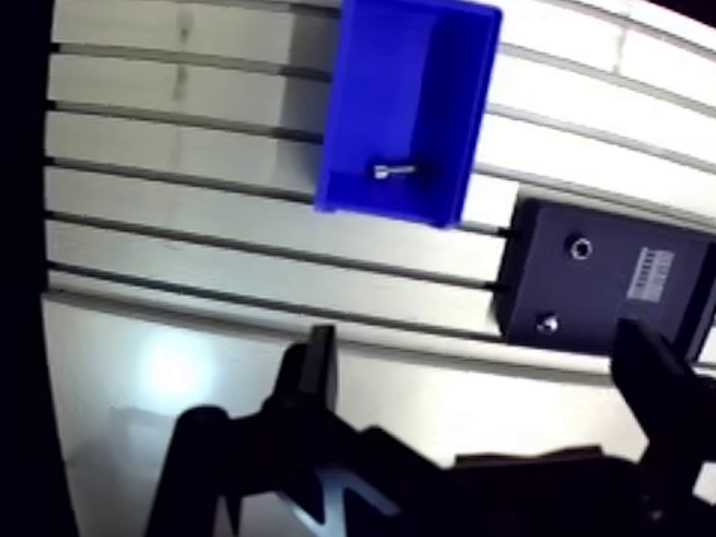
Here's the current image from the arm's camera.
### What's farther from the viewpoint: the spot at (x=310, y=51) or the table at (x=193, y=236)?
table at (x=193, y=236)

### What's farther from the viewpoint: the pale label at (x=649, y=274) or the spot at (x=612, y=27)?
pale label at (x=649, y=274)

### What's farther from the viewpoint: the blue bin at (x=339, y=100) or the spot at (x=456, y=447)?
spot at (x=456, y=447)

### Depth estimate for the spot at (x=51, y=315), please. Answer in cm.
49.3

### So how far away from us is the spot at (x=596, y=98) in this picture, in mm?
429

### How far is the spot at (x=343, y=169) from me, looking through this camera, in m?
0.451

